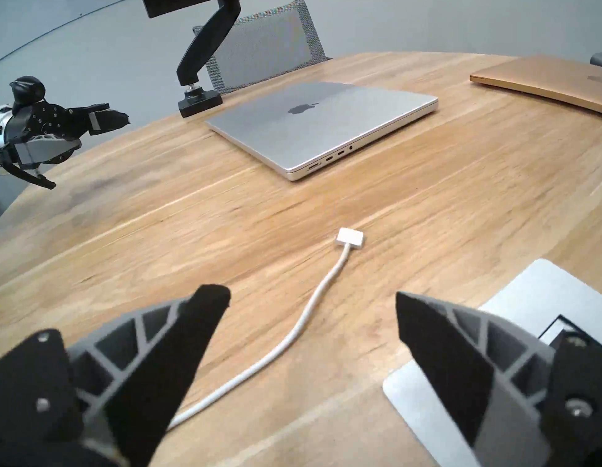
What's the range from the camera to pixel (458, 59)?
Depth: 53.6 centimetres.

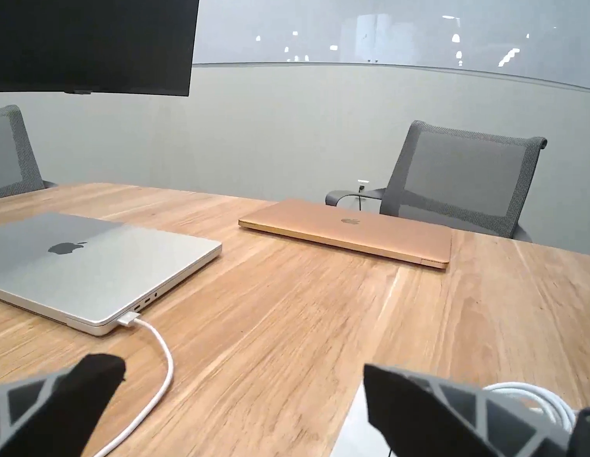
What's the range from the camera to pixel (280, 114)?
Depth: 255.1 centimetres.

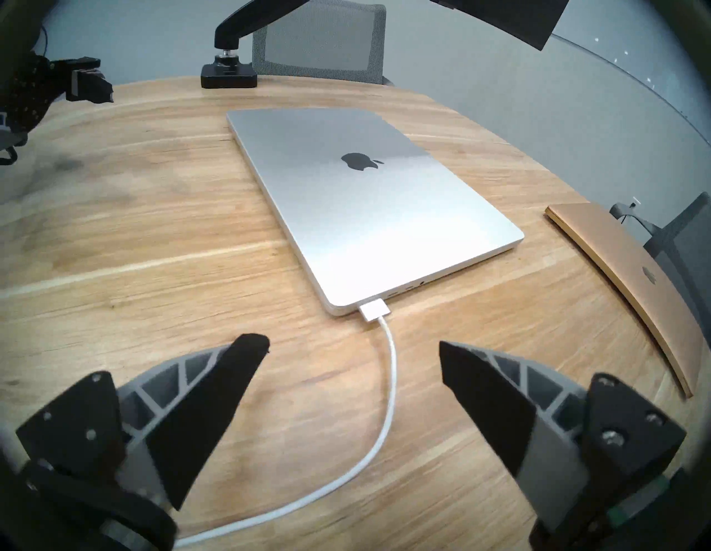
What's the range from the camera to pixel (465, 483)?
Depth: 12.3 centimetres.

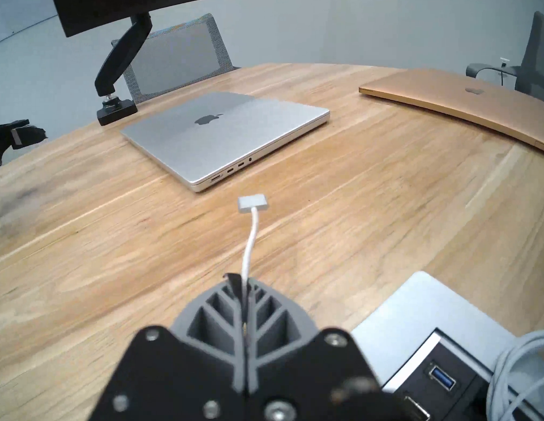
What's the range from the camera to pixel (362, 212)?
Depth: 21.7 centimetres.

